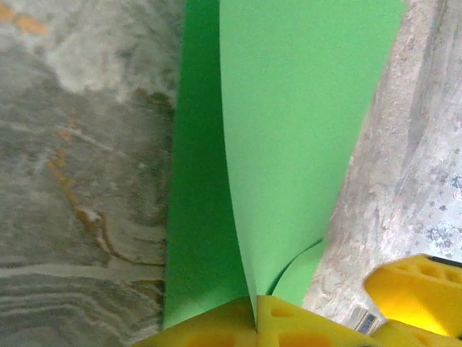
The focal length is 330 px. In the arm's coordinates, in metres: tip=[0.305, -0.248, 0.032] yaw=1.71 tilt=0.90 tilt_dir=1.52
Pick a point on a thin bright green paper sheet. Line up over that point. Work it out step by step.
Thin bright green paper sheet: pixel (300, 60)
Going straight down, the gripper lands at: (224, 293)
Gap right in the picture: about 0.036 m
Gap up in the picture: about 0.062 m
Picture right, in the arm's axes = (cos(yaw), sin(yaw)) = (cos(1.71), sin(1.71)) = (-0.139, 0.990)
Picture up, in the arm's axes = (-sin(yaw), cos(yaw)) = (-0.990, -0.139)
Move = gap right * picture right + gap up * picture up = 0.036 * (-0.139, 0.990) + 0.062 * (-0.990, -0.139) = (-0.066, 0.027) m
New position = tip + move = (0.305, -0.248) + (-0.066, 0.027) = (0.239, -0.221) m
Distance to move = sqrt((-0.066)^2 + 0.027^2) = 0.071 m
Lined up before the move (within 0.02 m)? 0.071 >= 0.02, so no
